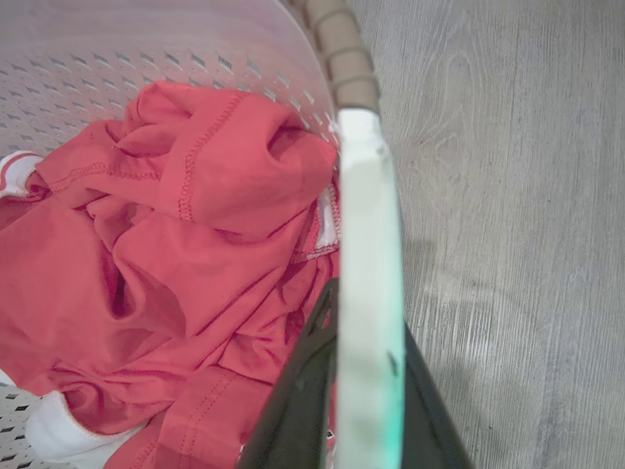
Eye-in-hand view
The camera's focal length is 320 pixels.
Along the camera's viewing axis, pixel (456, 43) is 402mm out.
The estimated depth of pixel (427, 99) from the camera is 400mm.
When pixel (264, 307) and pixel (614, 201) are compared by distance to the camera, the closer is pixel (264, 307).
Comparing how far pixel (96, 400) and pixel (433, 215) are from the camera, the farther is pixel (433, 215).
